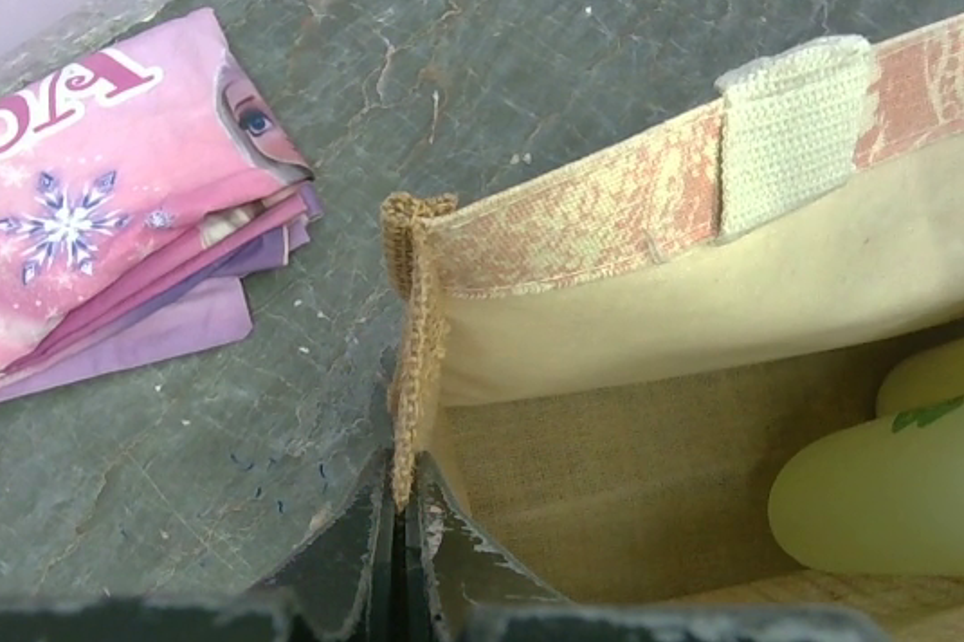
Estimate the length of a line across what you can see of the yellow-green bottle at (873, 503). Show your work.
Physical span ≈ 5.9 cm
Edges: (873, 421), (873, 572)
Span in the image = 572 − 421 = 151 px
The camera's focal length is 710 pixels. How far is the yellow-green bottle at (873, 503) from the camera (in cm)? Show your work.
Depth = focal length × physical span ÷ span in the image = 710 × 5.9 ÷ 151 = 27.7 cm
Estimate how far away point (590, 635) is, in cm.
3.3
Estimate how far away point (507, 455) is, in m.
0.367
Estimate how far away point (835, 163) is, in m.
0.150
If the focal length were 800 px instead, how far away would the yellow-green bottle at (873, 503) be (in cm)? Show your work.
Depth = focal length × physical span ÷ span in the image = 800 × 5.9 ÷ 151 = 31.3 cm
